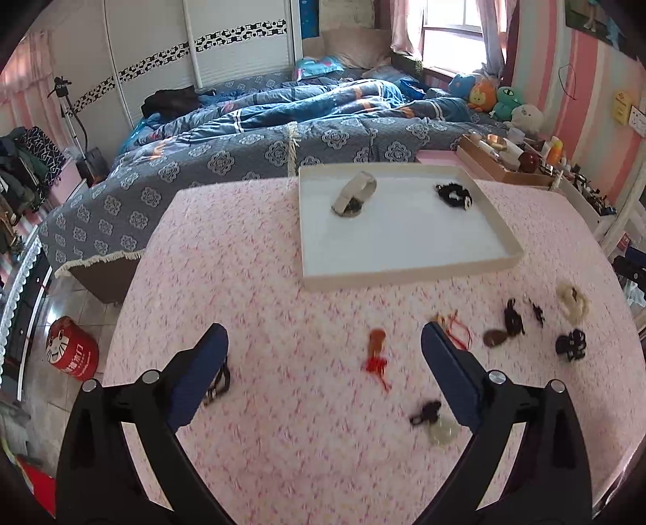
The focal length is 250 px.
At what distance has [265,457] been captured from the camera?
178 millimetres

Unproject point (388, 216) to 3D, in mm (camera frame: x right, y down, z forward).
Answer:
(104, -64, 378)

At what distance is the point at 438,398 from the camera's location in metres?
0.21

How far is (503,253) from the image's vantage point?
325mm

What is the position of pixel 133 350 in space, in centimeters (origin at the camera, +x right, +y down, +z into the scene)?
(-24.9, 12.2, 24.2)

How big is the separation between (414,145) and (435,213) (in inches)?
16.66

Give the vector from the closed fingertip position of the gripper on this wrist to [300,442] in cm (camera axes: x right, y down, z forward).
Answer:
(-2.1, 14.1, 5.9)

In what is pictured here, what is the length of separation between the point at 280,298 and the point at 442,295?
7.97 inches

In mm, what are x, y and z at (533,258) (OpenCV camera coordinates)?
(365, 1, 318)

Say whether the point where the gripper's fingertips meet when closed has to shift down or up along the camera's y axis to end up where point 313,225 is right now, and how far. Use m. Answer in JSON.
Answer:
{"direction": "up", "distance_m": 0.083}

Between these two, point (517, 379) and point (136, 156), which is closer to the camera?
point (517, 379)

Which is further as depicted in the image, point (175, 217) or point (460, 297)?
point (175, 217)

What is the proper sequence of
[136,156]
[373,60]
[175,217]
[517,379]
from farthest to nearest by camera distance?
[373,60]
[136,156]
[175,217]
[517,379]

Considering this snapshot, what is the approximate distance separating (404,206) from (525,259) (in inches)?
9.28

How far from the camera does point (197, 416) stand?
0.656 ft

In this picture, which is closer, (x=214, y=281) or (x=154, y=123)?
(x=214, y=281)

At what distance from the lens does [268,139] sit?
0.67 m

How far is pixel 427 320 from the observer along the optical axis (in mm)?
268

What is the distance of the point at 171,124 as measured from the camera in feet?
4.04

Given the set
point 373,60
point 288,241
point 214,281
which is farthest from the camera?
point 373,60

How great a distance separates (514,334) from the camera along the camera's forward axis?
0.24m

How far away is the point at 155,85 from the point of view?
1673 mm

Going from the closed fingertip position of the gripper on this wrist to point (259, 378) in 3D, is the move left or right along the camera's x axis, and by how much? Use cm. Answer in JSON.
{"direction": "left", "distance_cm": 6.6}

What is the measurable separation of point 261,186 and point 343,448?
42.9 centimetres

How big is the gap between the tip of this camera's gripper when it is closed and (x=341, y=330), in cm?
14.5

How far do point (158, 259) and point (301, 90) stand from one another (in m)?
1.33

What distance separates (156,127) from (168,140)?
0.45 m
